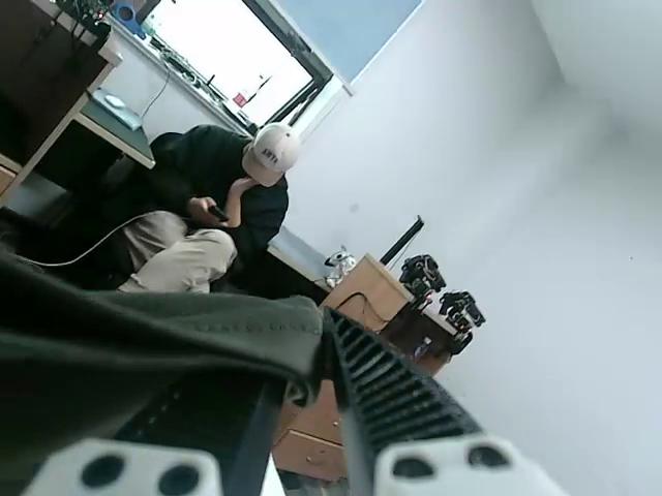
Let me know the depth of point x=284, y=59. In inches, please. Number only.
91.4

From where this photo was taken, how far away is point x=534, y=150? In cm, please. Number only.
295.7

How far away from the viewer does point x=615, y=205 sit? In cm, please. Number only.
262.9

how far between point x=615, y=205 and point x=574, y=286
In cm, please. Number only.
51.9

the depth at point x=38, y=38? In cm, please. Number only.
109.7

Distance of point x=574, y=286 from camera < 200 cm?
no

